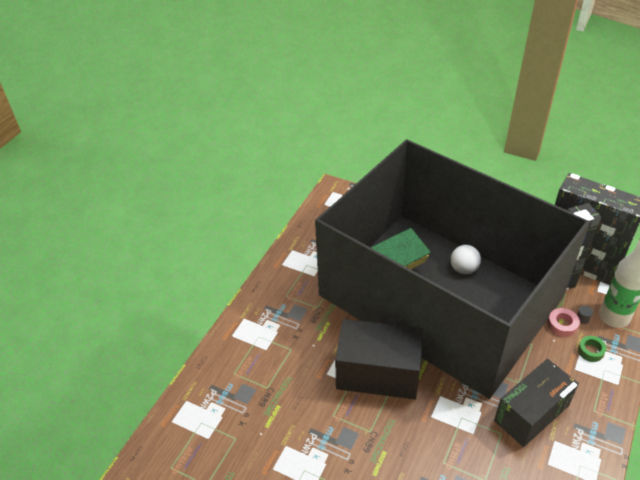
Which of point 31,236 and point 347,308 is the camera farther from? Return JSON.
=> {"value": "point 31,236"}
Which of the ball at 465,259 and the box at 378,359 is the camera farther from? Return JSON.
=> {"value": "ball"}
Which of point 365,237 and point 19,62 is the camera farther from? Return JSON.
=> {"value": "point 19,62"}
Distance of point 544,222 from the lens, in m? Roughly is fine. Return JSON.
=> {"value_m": 1.3}
